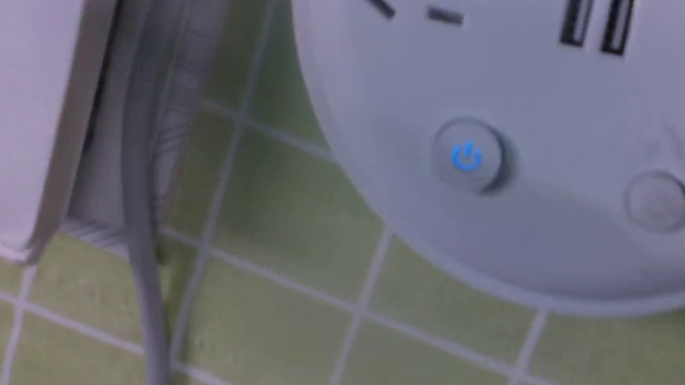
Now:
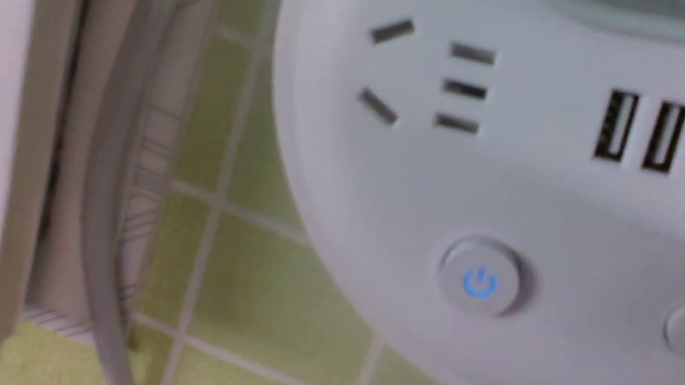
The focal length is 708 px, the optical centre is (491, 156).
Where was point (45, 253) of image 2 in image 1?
[88, 164]
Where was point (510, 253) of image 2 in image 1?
[492, 132]
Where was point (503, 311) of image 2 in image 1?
[488, 186]
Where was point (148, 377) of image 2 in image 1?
[172, 289]
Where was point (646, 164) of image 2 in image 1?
[604, 48]
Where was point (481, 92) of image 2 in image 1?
out of view
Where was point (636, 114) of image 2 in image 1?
[593, 4]
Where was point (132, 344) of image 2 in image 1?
[159, 257]
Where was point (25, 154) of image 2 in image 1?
[82, 51]
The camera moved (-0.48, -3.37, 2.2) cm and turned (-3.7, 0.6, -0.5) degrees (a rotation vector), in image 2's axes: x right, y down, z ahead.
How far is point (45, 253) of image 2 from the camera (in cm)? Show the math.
Match in image 1: (88, 164)
Lens distortion: small
Corrected for the turn = (88, 164) rotated by (3.7, -0.6, 0.5) degrees = (78, 115)
Parallax in y = 115 - 253 = -138 px
Pixels from centre = 115 - 156 = -41 px
Depth = (focal length · move down - pixels from centre · move ahead) / parallax = (708 · (-3.37) - (-41) · 2.2) / (-138) = (-2385.96 - (-90.2)) / (-138) = -2295.76 / (-138) = 16.6 cm
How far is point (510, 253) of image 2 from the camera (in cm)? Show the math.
Match in image 1: (492, 132)
Lens distortion: small
Corrected for the turn = (492, 132) rotated by (3.7, -0.6, 0.5) degrees = (485, 86)
Parallax in y = 86 - 253 = -167 px
Pixels from centre = 86 - 156 = -70 px
Depth = (focal length · move down - pixels from centre · move ahead) / parallax = (708 · (-3.37) - (-70) · 2.2) / (-167) = (-2385.96 - (-154)) / (-167) = -2231.96 / (-167) = 13.4 cm
